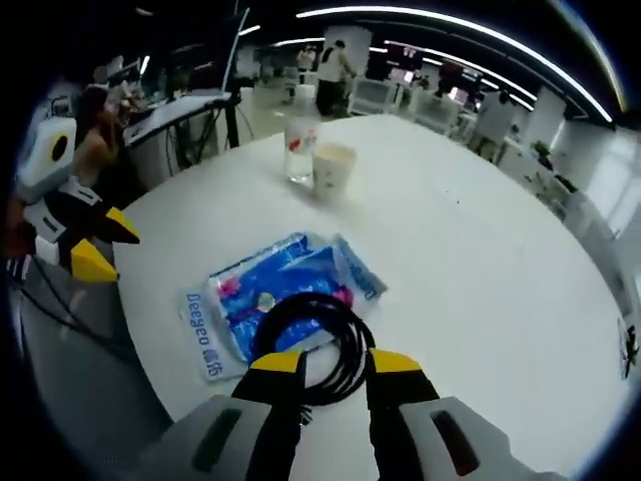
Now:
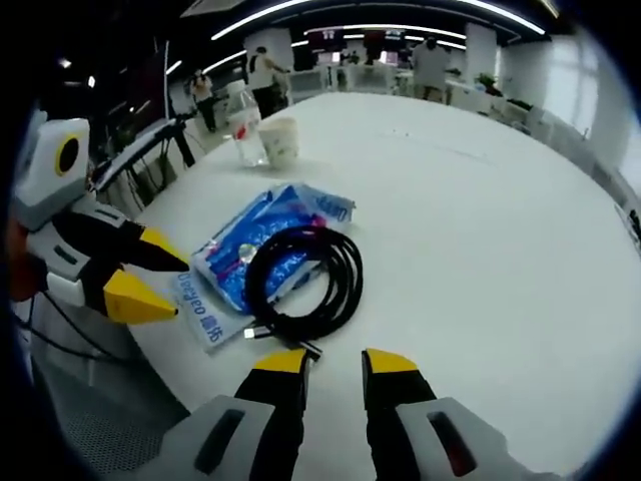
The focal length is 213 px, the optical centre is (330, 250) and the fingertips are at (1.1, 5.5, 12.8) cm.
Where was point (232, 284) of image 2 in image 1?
[242, 330]
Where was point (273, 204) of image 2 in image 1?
[306, 260]
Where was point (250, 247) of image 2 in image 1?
[271, 297]
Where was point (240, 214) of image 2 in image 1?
[268, 249]
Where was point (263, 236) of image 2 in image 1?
[287, 291]
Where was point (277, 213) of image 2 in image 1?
[308, 270]
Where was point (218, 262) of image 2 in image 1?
[234, 304]
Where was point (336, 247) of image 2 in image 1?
[355, 328]
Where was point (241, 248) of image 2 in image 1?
[261, 296]
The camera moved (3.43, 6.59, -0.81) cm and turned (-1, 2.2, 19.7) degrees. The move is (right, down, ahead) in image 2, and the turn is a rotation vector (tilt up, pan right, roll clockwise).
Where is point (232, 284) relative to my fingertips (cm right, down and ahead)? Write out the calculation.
Same point in image 1: (242, 330)
Lens distortion: too large to triangulate
Depth ≈ 18.6 cm
Right of the camera ≈ -9.4 cm
Down from the camera ≈ 3.2 cm
Offset = (right, down, depth) - fingertips = (-9.4, 3.2, 18.6) - (1.1, 5.5, 12.8) = (-10.5, -2.3, 5.8) cm
Is that point where the fingertips would close? no
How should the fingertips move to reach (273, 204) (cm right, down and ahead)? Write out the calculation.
Same point in image 1: (306, 260)
Lens distortion: small
Without the rotation = (306, 260) rotated by (1, -2.2, -19.7) degrees = (302, 265)
Shift in y = 265 - 204 = 61 px
Pixels from centre = 265 - 250 = 15 px
Depth = (focal length * move down - pixels from centre * move ahead) / shift = (213 * 6.59 - 15 * (-0.81)) / 61 = (1403.67 - (-12.15)) / 61 = 1415.82 / 61 = 23.2 cm
Right of the camera ≈ -6.4 cm
Down from the camera ≈ -5.1 cm
Offset = (right, down, depth) - fingertips = (-6.4, -5.1, 23.2) - (1.1, 5.5, 12.8) = (-7.5, -10.6, 10.4) cm
Is that point where the fingertips would close? no
